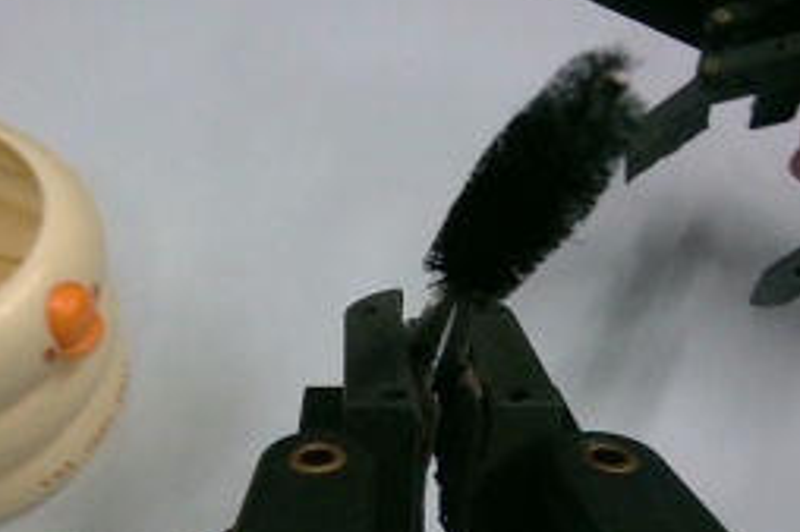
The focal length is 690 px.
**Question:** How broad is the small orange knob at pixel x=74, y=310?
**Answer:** 1.5 centimetres.

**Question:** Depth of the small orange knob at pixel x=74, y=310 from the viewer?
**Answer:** 17.5 centimetres.

